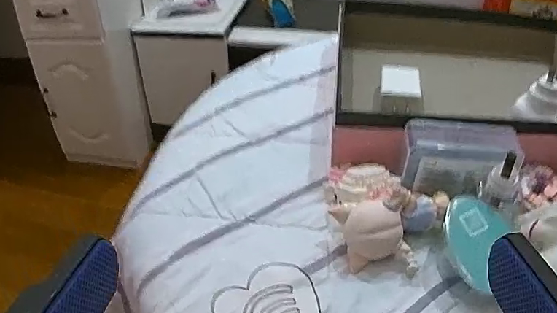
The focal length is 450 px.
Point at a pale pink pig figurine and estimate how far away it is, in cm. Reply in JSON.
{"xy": [372, 228], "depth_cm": 27.1}
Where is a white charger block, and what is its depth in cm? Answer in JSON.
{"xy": [401, 90], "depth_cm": 40.9}
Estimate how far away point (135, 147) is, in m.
1.35
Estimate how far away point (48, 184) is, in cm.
130.1
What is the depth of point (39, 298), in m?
0.07
